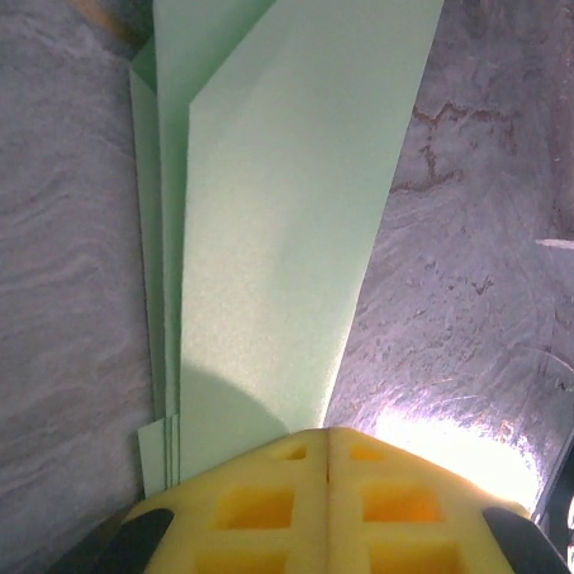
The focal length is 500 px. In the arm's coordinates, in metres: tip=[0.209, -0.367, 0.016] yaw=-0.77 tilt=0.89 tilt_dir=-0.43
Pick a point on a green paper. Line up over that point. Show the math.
Green paper: pixel (300, 121)
Where the gripper would land: (302, 447)
Offset right in the image: about -0.007 m
Offset up in the image: about 0.060 m
Image right, in the arm's axes = (cos(yaw), sin(yaw)) = (cos(-0.77), sin(-0.77)) = (0.718, -0.696)
Image up, in the arm's axes = (-sin(yaw), cos(yaw)) = (0.696, 0.718)
Move = offset right * image right + offset up * image up = -0.007 * (0.718, -0.696) + 0.060 * (0.696, 0.718) = (0.037, 0.048) m
New position = tip + move = (0.209, -0.367) + (0.037, 0.048) = (0.246, -0.319) m
Length of the move = sqrt(0.037^2 + 0.048^2) = 0.061 m
Lined up to begin with (within 0.02 m)? 0.061 >= 0.02, so no
